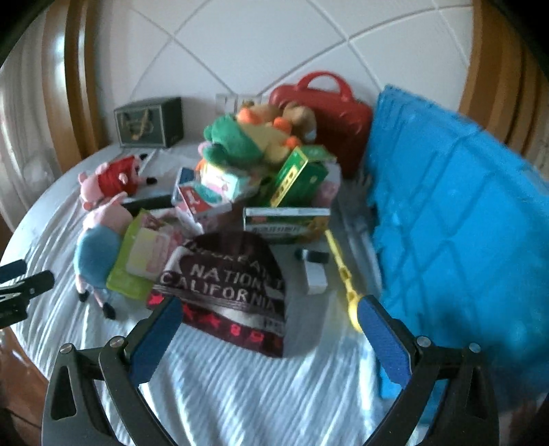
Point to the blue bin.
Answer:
[456,220]

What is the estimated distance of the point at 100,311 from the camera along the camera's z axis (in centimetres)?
25.0

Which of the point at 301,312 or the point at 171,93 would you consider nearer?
the point at 301,312

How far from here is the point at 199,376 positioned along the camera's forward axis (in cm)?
22.1

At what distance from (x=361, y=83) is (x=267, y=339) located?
2.407ft

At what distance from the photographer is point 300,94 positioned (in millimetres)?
459

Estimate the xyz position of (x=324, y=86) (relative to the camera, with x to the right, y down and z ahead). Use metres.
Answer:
(0.157, -0.438, 0.505)

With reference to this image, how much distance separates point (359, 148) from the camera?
511mm

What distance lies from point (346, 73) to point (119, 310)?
32.55 inches

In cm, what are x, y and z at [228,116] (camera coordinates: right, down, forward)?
(-7.7, -21.2, 33.3)

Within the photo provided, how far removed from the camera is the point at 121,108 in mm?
557

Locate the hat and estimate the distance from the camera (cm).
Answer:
(226, 288), 26.4 cm

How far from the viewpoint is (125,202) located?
43.0 cm

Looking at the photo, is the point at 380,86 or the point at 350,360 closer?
the point at 350,360

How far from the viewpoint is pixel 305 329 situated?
282 millimetres

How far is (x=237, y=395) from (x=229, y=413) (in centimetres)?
2.8

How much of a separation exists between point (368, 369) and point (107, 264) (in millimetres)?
414

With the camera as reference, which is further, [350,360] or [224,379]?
[350,360]

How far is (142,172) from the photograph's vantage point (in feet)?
1.765
